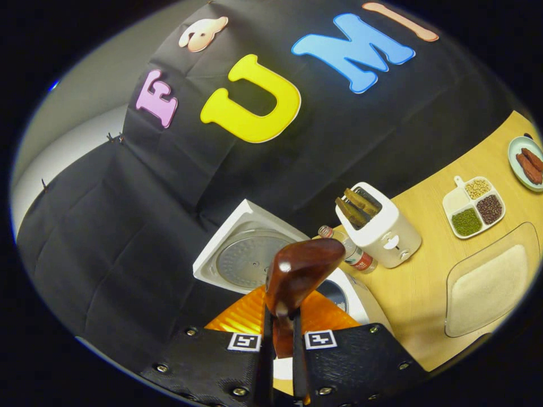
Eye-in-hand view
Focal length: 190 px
| the surface at 194,148 vs the open lid @ 248,260 nearer | The open lid @ 248,260. |
| the white toaster @ 386,232 vs the spoon @ 301,268 nearer | The spoon. |
| the surface at 169,121 vs the surface at 192,307 nearer | The surface at 169,121. |
